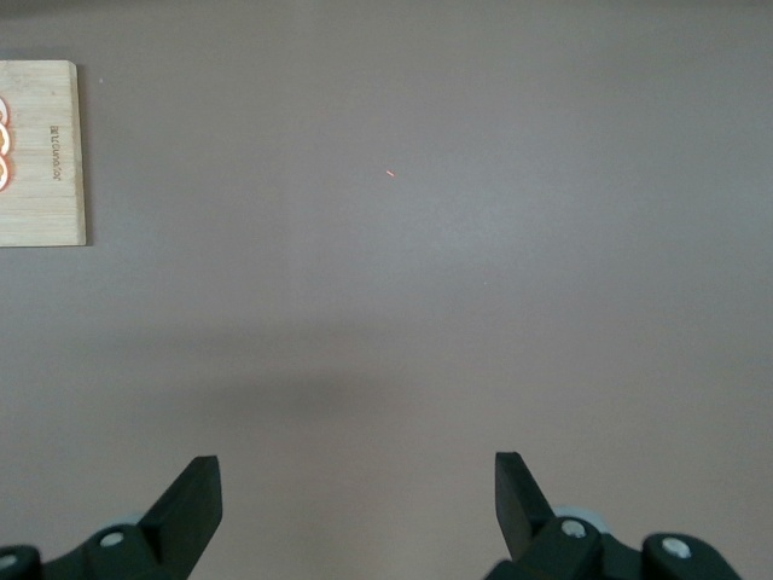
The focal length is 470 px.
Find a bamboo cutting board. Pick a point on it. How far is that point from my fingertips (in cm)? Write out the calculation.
Where the fingertips would meet: pixel (358, 462), depth ≈ 16.4 cm
Bamboo cutting board: pixel (41, 168), depth ≈ 60.3 cm
Ahead = object depth - fingertip depth = 60.3 - 16.4 = 43.9 cm
Right of the fingertips ≈ -44.3 cm
Down from the fingertips ≈ -22.1 cm
Total distance = √(ahead² + right² + down²) = √(43.9² + (-44.3)² + (-22.1)²) = 66.2 cm
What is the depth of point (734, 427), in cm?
64.8
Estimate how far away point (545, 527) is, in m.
0.113
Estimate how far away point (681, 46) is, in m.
0.613
